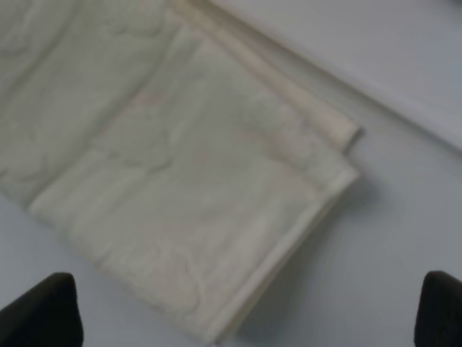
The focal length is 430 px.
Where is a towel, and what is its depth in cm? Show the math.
Pixel: (172, 155)
Endpoints: (25, 45), (296, 247)
Apparent size = √((296 − 25)² + (247 − 45)²) = 338 px
Real size ≈ 16.3 cm
Distance = focal length × real size / apparent size = 430 × 16.3 / 338 = 20.7 cm
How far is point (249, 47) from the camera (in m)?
0.206
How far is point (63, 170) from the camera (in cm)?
21.5
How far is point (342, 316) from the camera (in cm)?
21.0
